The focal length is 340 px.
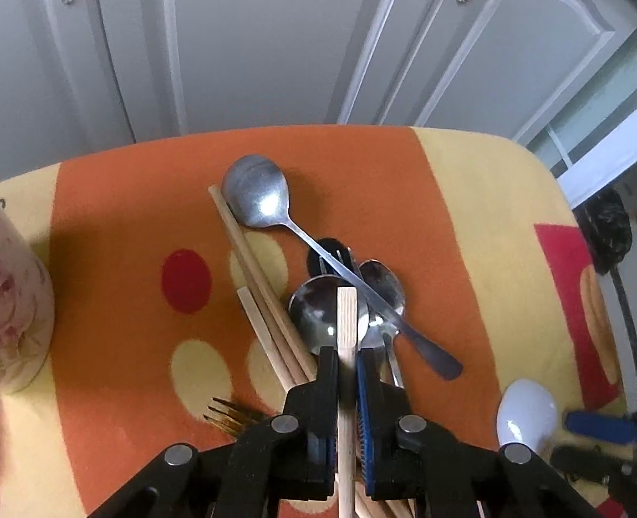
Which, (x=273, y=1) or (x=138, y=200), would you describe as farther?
(x=273, y=1)

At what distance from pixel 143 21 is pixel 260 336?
16.85 inches

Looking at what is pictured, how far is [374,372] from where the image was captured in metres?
0.101

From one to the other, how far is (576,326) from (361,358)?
210 mm

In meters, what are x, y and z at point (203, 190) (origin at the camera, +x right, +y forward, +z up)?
(-0.070, 0.196, 0.042)

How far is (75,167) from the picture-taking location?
187mm

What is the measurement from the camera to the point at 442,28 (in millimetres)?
411

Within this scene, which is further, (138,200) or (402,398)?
(138,200)

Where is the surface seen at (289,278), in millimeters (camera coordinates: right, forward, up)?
(-16, 184, -10)

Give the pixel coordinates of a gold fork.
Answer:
(246, 419)

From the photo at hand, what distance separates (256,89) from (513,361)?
1.647ft

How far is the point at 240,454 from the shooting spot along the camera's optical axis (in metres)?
0.067

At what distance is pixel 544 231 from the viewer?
0.776 ft

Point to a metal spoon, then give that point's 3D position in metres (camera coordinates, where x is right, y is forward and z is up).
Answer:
(260, 195), at (-0.032, 0.182, 0.035)

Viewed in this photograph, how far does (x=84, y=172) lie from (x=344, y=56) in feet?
1.355

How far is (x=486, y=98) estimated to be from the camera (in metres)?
0.571

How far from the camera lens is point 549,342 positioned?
0.648 feet

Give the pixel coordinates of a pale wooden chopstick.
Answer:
(347,319)

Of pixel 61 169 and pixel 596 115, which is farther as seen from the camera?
pixel 596 115

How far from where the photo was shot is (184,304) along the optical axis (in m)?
0.169
